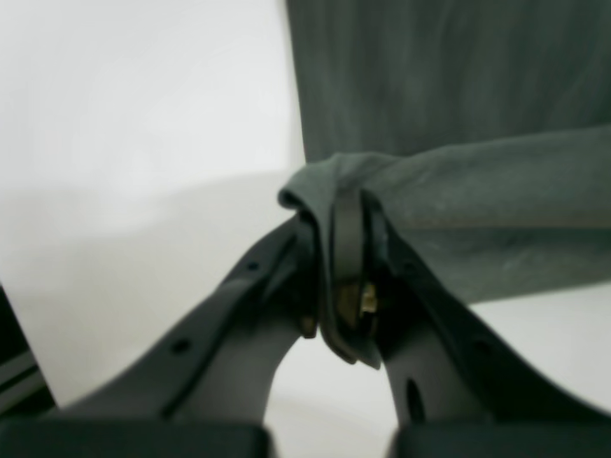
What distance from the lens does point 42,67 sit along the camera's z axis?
0.829ft

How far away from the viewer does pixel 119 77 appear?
0.733 ft

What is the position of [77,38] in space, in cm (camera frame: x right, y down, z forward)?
(-14.3, -12.0, 23.1)

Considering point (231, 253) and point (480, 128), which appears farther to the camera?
point (231, 253)

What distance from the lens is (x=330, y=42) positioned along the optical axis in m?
0.16

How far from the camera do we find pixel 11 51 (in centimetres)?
26.3

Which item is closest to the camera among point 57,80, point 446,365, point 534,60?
point 446,365

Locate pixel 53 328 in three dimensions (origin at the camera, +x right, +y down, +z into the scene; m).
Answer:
(-0.225, 0.090, 0.330)

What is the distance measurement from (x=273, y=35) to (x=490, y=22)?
0.322 ft

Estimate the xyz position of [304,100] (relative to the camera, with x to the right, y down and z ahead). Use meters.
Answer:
(0.000, -0.063, 0.170)

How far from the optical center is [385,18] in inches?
5.76

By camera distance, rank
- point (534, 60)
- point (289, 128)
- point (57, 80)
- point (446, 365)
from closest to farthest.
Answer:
1. point (446, 365)
2. point (534, 60)
3. point (289, 128)
4. point (57, 80)

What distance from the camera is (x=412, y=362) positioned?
7.7cm

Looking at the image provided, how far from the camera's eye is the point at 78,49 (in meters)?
0.23

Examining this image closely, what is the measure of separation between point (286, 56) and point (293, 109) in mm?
25

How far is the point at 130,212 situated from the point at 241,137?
11.1 centimetres

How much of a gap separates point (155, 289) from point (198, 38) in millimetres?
169

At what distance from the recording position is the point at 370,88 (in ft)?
0.51

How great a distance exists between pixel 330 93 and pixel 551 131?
0.10 m

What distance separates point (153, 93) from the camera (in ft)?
0.71

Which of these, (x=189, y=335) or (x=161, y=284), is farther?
(x=161, y=284)

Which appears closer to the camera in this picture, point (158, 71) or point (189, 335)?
point (189, 335)

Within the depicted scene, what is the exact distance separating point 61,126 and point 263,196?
0.553 feet
